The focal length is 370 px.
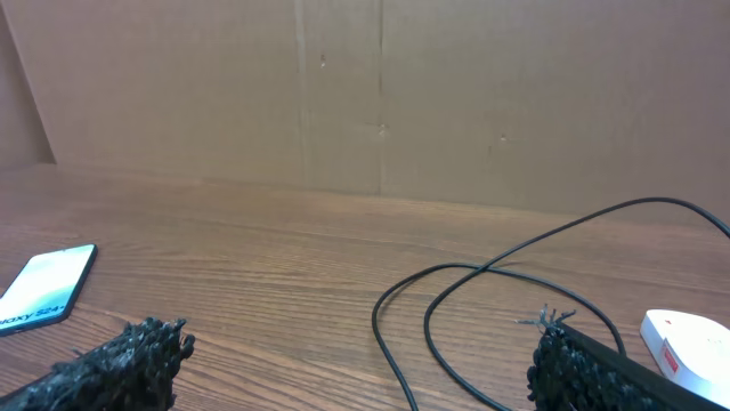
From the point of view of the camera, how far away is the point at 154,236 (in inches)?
22.21

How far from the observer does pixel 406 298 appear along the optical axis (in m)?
0.406

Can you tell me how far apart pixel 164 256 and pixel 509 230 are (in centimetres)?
48.7

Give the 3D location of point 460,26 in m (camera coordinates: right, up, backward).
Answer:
(0.138, 0.248, -0.517)

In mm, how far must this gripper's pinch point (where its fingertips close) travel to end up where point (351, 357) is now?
263

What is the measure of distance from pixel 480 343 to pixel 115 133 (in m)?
0.845

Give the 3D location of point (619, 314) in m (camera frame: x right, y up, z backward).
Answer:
(0.259, -0.111, -0.369)

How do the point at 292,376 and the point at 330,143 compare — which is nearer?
the point at 292,376

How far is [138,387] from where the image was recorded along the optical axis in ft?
0.260

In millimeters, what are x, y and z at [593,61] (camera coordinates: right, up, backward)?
(306, 188, -484)

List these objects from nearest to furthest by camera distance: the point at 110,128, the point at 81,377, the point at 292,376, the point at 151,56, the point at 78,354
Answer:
the point at 81,377 → the point at 292,376 → the point at 78,354 → the point at 151,56 → the point at 110,128

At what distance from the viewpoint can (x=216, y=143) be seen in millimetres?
731

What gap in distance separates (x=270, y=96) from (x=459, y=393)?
54.7 centimetres

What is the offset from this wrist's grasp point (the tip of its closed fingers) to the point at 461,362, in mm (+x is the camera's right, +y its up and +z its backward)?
(88, -105, -230)

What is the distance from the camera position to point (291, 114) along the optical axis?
0.654 meters

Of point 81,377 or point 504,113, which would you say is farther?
point 504,113

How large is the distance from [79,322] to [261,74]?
0.449m

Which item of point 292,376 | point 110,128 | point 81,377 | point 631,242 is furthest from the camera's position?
point 110,128

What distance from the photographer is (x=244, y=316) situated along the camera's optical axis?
1.281 feet

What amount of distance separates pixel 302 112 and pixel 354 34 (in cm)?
15.6

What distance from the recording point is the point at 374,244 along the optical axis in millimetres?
513

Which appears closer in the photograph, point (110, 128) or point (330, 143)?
point (330, 143)

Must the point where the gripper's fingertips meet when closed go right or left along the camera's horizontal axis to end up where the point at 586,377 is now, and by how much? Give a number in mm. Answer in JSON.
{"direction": "right", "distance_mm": 47}

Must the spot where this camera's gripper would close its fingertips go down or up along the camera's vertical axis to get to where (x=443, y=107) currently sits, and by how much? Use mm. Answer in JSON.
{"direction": "up", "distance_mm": 182}

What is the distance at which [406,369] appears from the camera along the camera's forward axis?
32.1cm

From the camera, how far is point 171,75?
0.700 metres

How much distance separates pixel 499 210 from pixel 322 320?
0.353 m
